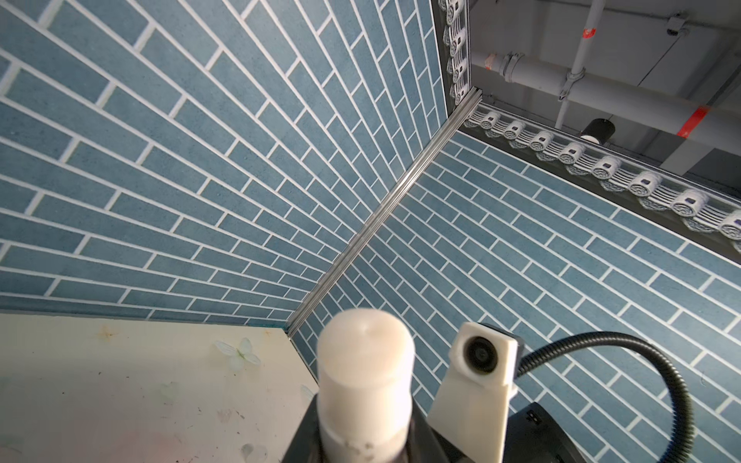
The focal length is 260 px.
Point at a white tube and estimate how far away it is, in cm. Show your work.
Location: (366, 344)
Endpoints: (319, 386), (410, 386)
Apparent size = 410 − 319 = 91 px
Actual size ≈ 2.1 cm
Distance from the camera = focal length × actual size / apparent size = 260 × 2.1 / 91 = 6.0 cm
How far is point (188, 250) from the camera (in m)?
0.51
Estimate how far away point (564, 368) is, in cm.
57.4
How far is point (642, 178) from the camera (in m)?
0.60
